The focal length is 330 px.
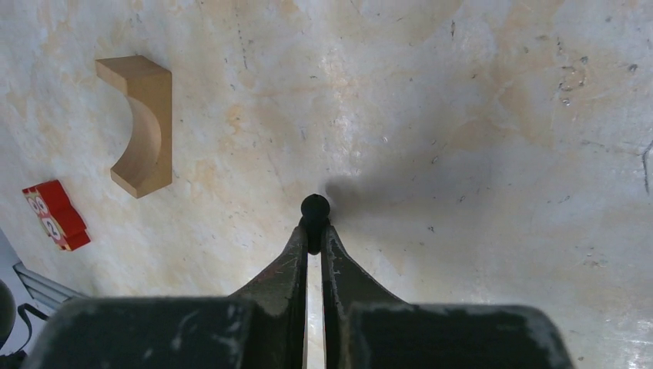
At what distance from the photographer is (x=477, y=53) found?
100 millimetres

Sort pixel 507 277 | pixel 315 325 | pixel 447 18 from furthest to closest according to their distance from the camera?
pixel 315 325, pixel 507 277, pixel 447 18

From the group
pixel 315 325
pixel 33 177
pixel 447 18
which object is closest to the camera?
pixel 447 18

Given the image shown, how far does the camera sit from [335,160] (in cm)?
14.3

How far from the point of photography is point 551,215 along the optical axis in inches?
4.27

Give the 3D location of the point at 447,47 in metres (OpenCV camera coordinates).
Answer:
(0.038, -0.044, 0.104)

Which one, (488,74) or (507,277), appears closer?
(488,74)

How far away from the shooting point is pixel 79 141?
10.25 inches

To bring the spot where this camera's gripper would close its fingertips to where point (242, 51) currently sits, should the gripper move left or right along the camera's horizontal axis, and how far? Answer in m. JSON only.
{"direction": "left", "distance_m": 0.033}

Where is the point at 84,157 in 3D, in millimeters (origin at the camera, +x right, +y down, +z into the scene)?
(-197, -24, 267)

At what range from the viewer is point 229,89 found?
158 millimetres

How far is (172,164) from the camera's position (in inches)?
8.17

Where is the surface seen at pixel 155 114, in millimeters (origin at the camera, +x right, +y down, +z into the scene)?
(-92, -39, 178)

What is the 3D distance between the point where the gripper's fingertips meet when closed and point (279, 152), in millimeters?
42

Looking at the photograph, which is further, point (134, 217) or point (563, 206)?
point (134, 217)

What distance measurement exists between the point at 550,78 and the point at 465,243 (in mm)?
64

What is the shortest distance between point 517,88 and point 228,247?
18.0 cm

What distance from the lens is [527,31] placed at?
0.092 metres

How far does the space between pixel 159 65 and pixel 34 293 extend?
0.642m

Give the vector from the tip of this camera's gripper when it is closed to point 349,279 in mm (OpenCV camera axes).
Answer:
(10, 4, -62)

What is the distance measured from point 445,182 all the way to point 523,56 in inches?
1.86

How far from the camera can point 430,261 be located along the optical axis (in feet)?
0.458

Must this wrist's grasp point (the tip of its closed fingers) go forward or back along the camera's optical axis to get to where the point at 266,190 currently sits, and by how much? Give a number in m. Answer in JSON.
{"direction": "forward", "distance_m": 0.024}

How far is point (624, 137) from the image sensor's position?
0.091 m

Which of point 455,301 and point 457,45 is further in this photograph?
point 455,301

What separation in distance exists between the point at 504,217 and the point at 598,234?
27mm
